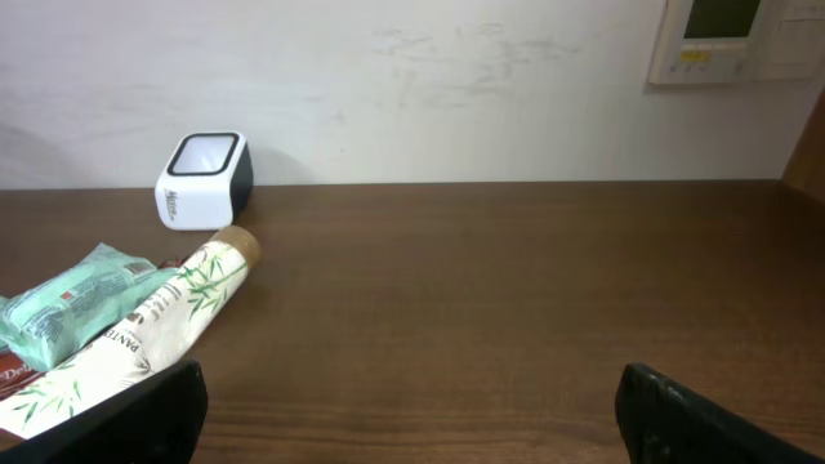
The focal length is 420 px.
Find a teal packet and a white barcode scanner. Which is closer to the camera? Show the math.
Teal packet: pixel (53, 317), depth ≈ 28.6 cm
White barcode scanner: pixel (204, 182), depth ≈ 49.2 cm
Comparison: 28.6 < 49.2
Closer to the camera: teal packet
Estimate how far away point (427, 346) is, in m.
0.338
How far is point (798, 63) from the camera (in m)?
0.547
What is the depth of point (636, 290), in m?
0.398
